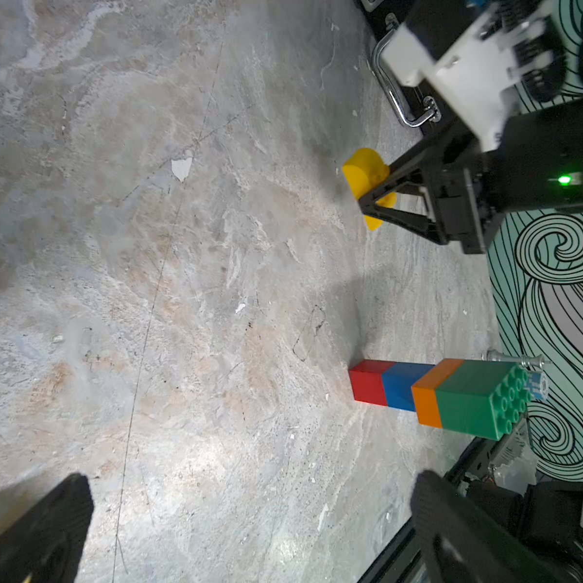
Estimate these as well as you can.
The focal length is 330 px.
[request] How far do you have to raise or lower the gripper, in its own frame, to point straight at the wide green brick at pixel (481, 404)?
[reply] down by 8.3 cm
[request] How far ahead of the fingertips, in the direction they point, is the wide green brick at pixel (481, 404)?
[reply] approximately 11.6 cm
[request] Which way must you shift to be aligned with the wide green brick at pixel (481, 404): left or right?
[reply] right
